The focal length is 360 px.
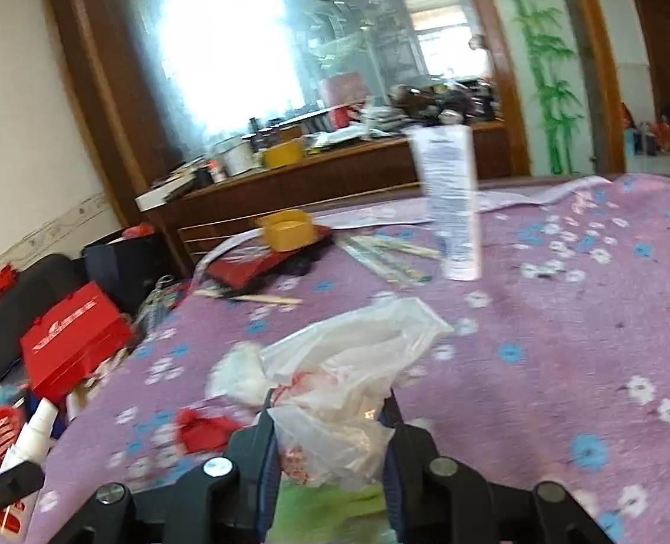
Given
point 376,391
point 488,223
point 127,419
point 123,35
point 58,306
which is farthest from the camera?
point 123,35

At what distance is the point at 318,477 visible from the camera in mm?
91

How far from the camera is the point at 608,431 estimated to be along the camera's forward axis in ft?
0.533

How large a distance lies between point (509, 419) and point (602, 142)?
800mm

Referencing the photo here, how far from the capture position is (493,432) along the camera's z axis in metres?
0.199

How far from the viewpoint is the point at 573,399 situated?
7.70 inches

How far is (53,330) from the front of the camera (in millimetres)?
830

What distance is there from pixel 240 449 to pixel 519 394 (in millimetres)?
206

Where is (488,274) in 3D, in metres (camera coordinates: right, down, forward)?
(0.160, 0.000, 0.356)

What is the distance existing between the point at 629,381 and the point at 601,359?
0.100 feet

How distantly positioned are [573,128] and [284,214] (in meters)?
0.767

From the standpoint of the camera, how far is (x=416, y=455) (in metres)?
0.080

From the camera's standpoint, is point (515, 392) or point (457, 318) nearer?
point (515, 392)

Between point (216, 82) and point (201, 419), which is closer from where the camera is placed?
point (201, 419)

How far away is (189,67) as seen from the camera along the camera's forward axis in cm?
106.8

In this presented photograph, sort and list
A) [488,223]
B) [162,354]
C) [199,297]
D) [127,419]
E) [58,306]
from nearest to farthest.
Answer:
1. [127,419]
2. [162,354]
3. [488,223]
4. [199,297]
5. [58,306]

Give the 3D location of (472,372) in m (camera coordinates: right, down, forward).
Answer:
(0.103, 0.073, 0.249)

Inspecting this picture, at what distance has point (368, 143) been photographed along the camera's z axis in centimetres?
79.5

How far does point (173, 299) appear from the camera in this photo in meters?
1.076

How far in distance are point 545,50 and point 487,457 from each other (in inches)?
35.77

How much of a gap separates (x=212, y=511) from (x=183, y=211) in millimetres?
1194

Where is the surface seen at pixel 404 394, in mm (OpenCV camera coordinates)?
(52, 89, 252)

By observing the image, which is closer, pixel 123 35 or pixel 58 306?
pixel 58 306
